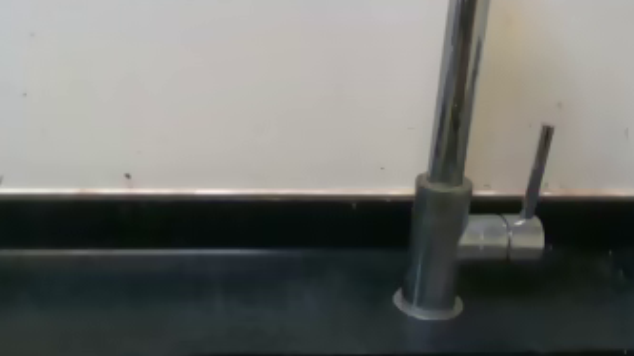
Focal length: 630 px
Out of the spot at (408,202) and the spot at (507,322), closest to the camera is the spot at (507,322).
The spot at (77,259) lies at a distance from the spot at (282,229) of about sixteen centimetres.
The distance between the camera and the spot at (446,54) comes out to thirty-eight centimetres.
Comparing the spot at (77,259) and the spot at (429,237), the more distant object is the spot at (77,259).
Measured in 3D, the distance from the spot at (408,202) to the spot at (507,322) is twelve centimetres.
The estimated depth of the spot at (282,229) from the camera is forty-nine centimetres.
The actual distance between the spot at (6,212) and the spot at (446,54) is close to thirty-four centimetres.
